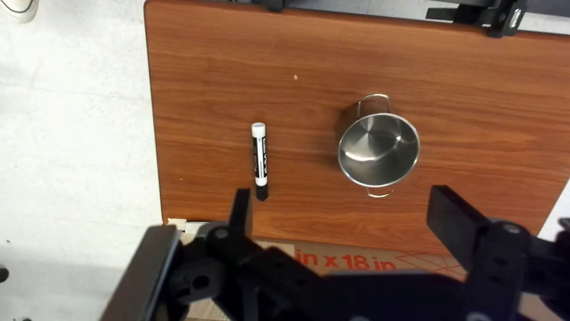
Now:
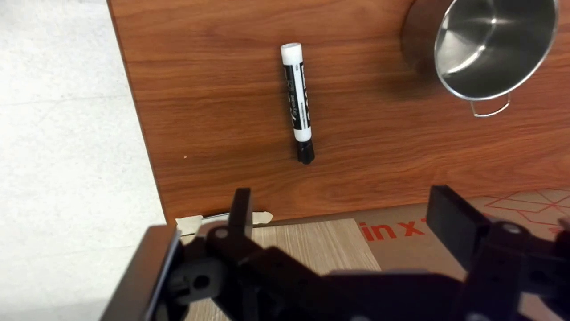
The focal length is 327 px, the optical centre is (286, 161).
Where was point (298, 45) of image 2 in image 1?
[263, 126]
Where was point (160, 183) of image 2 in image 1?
[162, 192]
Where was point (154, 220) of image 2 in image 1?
hidden
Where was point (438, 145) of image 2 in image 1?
[360, 206]
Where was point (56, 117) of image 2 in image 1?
[103, 108]
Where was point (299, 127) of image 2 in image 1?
[258, 176]
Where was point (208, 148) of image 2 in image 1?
[197, 177]
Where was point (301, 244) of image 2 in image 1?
hidden
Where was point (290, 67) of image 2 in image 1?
[255, 138]
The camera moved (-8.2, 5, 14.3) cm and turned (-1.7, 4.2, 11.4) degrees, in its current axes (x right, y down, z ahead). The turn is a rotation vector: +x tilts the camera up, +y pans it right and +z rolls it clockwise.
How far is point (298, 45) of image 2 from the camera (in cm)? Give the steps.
Same point in image 1: (263, 126)
Lens distortion: small
Corrected for the turn = (263, 126) rotated by (1.7, -4.2, -11.4) degrees = (231, 124)
Parallax in y = 124 - 45 = 79 px
Pixels from centre = 124 - 161 = -37 px
Depth = (focal length × move down - pixels from centre × move ahead) / parallax = (327 × 5 - (-37) × 14.3) / 79 = (1635 - (-529.1)) / 79 = 2164.1 / 79 = 27.4 cm
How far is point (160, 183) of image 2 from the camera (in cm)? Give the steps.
Same point in image 1: (162, 192)
Lens distortion: small
Corrected for the turn = (162, 192) rotated by (1.7, -4.2, -11.4) degrees = (142, 210)
Parallax in y = 210 - 183 = 27 px
Pixels from centre = 210 - 161 = 49 px
Depth = (focal length × move down - pixels from centre × move ahead) / parallax = (327 × 5 - 49 × 14.3) / 27 = (1635 - 700.7) / 27 = 934.3 / 27 = 34.6 cm
